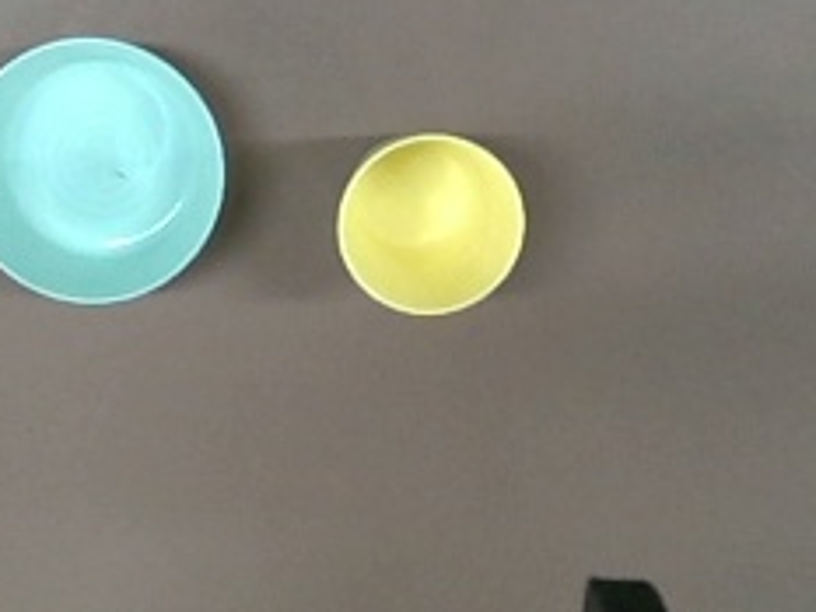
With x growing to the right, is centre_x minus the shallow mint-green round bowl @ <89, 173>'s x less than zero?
no
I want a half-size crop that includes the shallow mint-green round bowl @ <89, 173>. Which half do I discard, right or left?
right
